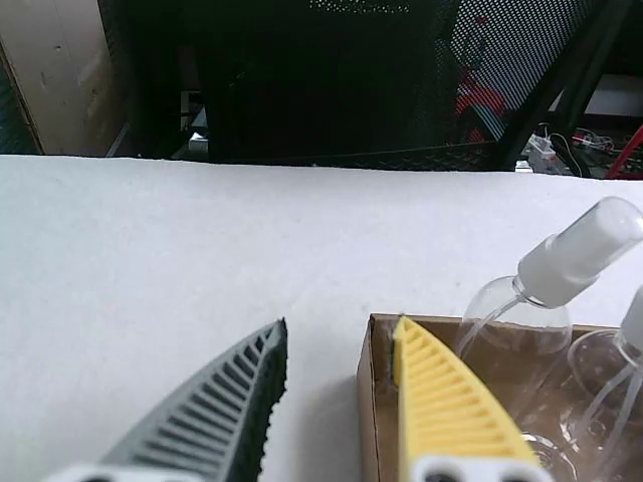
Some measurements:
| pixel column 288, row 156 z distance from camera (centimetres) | 64.0 |
